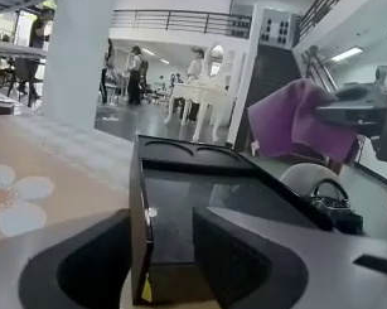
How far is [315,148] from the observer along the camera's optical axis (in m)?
0.322

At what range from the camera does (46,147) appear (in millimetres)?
348

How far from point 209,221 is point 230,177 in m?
0.213

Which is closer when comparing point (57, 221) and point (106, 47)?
point (57, 221)

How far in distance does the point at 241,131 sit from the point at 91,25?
2.561 m

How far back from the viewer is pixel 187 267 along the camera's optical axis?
0.134m

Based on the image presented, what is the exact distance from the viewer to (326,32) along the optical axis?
286.4cm

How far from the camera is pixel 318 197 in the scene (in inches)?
24.10

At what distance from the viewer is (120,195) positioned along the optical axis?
11.36 inches

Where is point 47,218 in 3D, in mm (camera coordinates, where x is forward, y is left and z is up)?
(190, 171, -86)

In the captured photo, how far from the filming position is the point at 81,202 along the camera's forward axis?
24.1cm

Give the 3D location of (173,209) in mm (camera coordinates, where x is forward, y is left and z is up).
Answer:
(187, 19, -55)

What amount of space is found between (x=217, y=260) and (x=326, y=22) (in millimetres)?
4531

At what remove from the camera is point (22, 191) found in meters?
0.209

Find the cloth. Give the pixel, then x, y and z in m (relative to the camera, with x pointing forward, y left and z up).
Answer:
(295,120), at (0.324, -0.183, 0.055)

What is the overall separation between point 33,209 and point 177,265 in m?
0.195

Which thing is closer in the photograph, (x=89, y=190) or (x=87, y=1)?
(x=89, y=190)

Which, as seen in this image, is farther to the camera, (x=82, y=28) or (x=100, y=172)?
(x=82, y=28)
